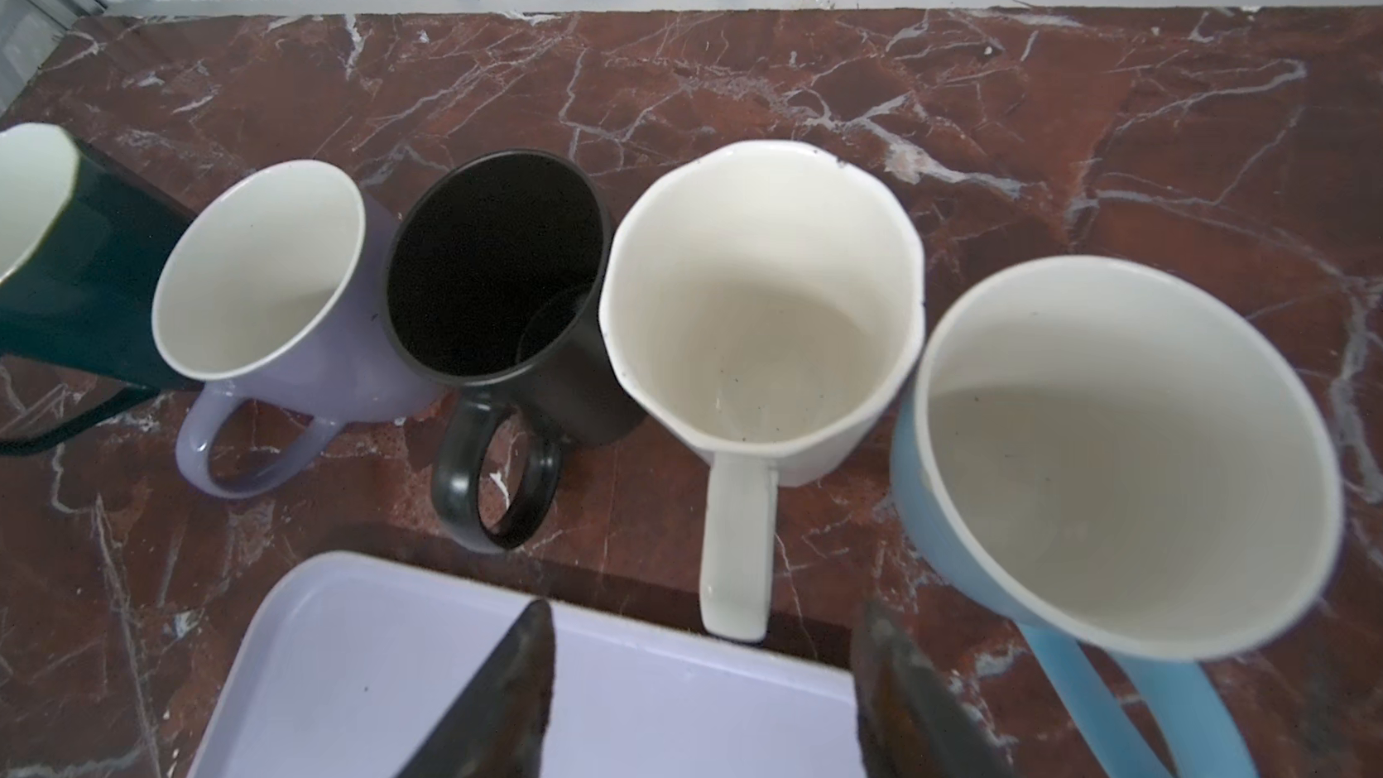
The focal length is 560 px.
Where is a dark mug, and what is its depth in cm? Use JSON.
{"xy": [504, 237], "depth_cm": 22.5}
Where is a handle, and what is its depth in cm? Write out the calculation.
Position in the image: (741, 486)
Edges: (703, 544), (773, 550)
Span in the image = √((773 − 703)² + (550 − 544)²) = 70 px
True span ≈ 1.7 cm
Distance = focal length × true span ÷ span in the image = 560 × 1.7 ÷ 70 = 13.6 cm
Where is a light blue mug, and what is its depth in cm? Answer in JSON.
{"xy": [1056, 366], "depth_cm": 16.5}
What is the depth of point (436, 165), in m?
0.336
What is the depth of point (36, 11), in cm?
48.0
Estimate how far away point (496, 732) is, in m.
0.068
